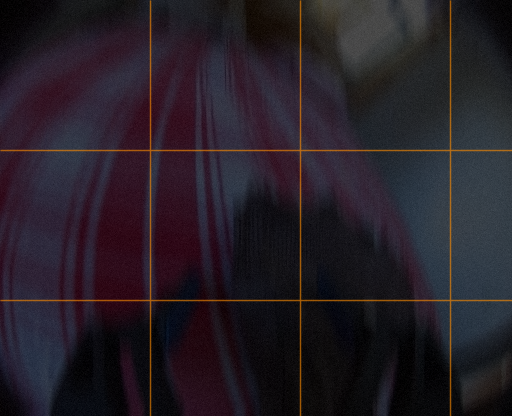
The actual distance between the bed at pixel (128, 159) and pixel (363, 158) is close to 94 centimetres.
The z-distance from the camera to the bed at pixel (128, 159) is 13 centimetres.
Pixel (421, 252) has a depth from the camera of 114 centimetres.
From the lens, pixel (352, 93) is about 128 centimetres away.
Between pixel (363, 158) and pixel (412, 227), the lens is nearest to pixel (363, 158).
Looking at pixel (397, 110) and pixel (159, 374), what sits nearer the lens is pixel (159, 374).
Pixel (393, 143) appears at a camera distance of 150 centimetres.
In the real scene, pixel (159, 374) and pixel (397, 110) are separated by 237 centimetres, point to point.
